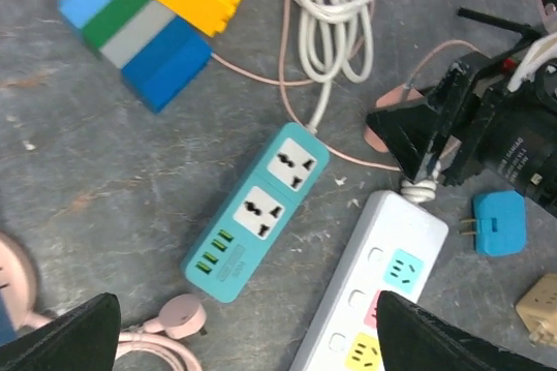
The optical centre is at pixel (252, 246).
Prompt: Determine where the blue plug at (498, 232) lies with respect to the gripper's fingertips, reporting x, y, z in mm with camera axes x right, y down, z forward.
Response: [253, -33, 303]

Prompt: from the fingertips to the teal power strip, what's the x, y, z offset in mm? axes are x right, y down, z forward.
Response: [-18, -14, 216]

